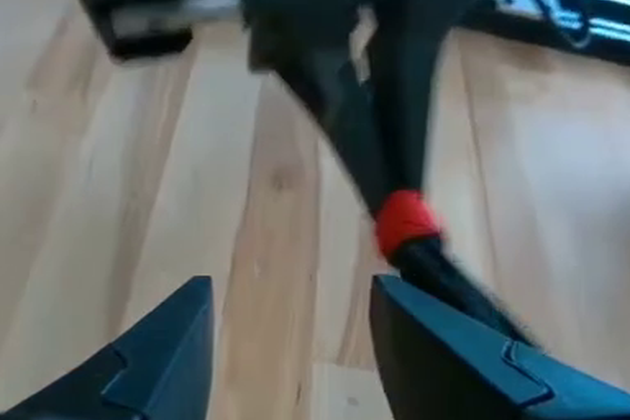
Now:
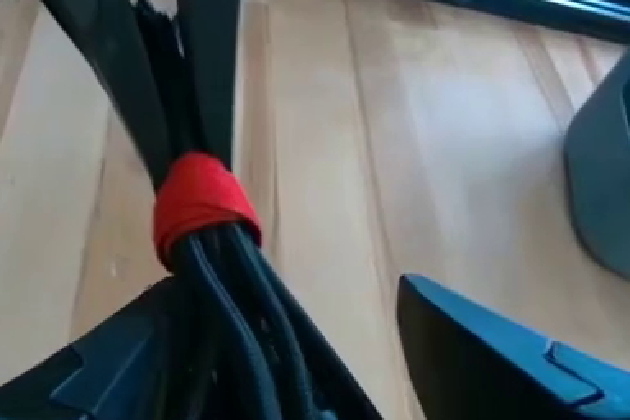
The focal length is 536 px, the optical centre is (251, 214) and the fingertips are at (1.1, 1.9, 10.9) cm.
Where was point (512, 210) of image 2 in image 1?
[622, 248]
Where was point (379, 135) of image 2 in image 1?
[491, 168]
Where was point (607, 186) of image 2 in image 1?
out of view
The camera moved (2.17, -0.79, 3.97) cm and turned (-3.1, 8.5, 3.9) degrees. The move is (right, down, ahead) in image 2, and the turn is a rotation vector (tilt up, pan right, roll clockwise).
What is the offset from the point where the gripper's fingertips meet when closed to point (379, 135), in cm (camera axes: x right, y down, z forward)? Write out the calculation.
Same point in image 1: (491, 168)
Lens distortion: small
Without the rotation = (491, 168) rotated by (3.1, -8.5, -3.9) degrees = (398, 129)
Disparity in x = 398 − 379 = 19 px
Pixels from centre = 398 − 251 = 147 px
Depth = (focal length × move right − pixels from centre × move ahead) / disparity = (536 × 2.17 − 147 × 3.97) / 19 = (1163.12 − 583.59) / 19 = 579.53 / 19 = 30.5 cm
Right of the camera = (x − centre x) × depth / focal length = (379 − 251) × 30.5 / 536 = 7.3 cm
Down from the camera = (y − centre y) × depth / focal length = (135 − 214) × 30.5 / 536 = -4.5 cm
From the fingertips = (right, down, depth) − fingertips = (7.3, -4.5, 30.5) − (1.1, 1.9, 10.9) = (6.2, -6.4, 19.6) cm
Between the fingers? no
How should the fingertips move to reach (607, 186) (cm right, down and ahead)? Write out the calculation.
Same point in image 1: out of view, so can't triangulate
Depth ≈ 27.8 cm
Right of the camera ≈ 18.7 cm
Down from the camera ≈ -1.5 cm
From the fingertips = (right, down, depth) − fingertips = (18.7, -1.5, 27.8) − (1.1, 1.9, 10.9) = (17.6, -3.4, 16.9) cm
Between the fingers? no
